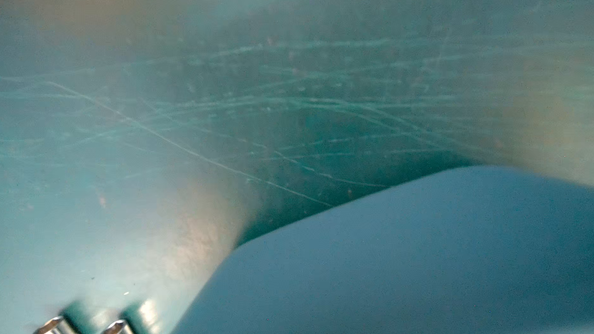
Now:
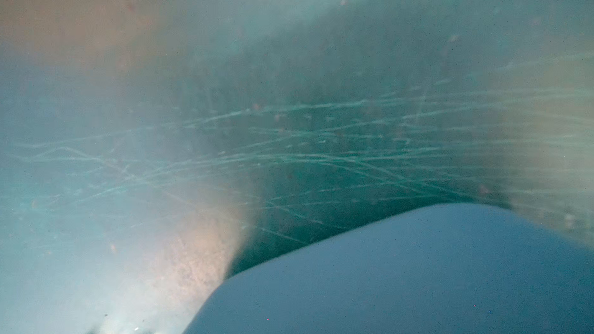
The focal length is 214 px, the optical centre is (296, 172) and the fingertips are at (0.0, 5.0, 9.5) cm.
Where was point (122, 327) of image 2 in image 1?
[111, 291]
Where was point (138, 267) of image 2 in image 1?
[130, 225]
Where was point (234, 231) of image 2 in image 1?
[237, 185]
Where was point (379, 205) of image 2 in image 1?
[392, 158]
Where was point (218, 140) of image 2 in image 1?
[225, 79]
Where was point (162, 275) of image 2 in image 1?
[157, 234]
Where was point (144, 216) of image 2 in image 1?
[139, 166]
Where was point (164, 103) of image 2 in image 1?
[167, 33]
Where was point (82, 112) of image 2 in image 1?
[72, 41]
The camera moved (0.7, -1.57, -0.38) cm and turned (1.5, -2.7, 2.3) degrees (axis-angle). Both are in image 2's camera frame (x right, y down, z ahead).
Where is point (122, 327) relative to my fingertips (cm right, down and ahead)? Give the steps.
Match in image 1: (111, 291)
Lens distortion: small, but non-square pixels can throw off triangulation
Estimated depth ≈ 12.1 cm
Right of the camera ≈ -9.9 cm
Down from the camera ≈ 8.2 cm
Offset = (right, down, depth) - fingertips = (-9.9, 8.2, 12.1) - (0.0, 5.0, 9.5) = (-9.9, 3.2, 2.6) cm
Between the fingers? no
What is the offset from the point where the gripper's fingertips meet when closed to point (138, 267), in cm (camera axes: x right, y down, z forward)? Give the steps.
Match in image 1: (130, 225)
Lens distortion: small, but non-square pixels can throw off triangulation
Estimated depth ≈ 10.4 cm
Right of the camera ≈ -7.7 cm
Down from the camera ≈ 4.4 cm
Offset = (right, down, depth) - fingertips = (-7.7, 4.4, 10.4) - (0.0, 5.0, 9.5) = (-7.7, -0.6, 0.9) cm
Between the fingers? no
